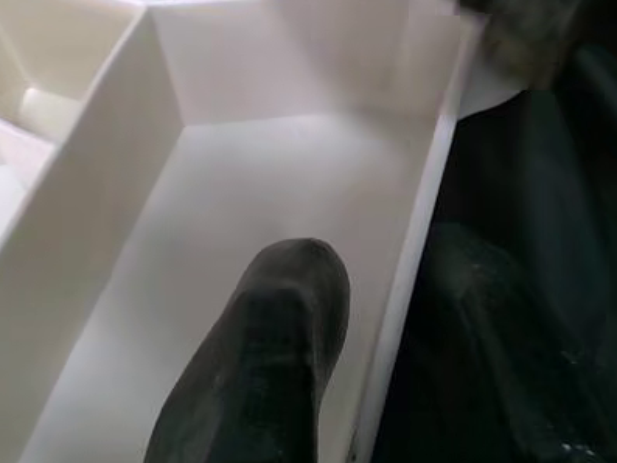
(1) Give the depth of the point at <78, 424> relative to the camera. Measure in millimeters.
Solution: In this image, the depth of the point at <78, 424> is roughly 122 mm.
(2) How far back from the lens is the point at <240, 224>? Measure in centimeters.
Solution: From the viewpoint of this photo, the point at <240, 224> is 14.2 cm away.
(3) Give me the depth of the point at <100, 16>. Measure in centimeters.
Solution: Looking through the camera, the point at <100, 16> is about 13.3 cm away.
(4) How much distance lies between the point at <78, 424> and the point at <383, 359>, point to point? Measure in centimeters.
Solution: The vector from the point at <78, 424> to the point at <383, 359> has a length of 7.5 cm.
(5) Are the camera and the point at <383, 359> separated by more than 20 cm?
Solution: no
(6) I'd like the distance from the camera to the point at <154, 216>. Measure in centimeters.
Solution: The camera sees the point at <154, 216> at a depth of 14.4 cm.
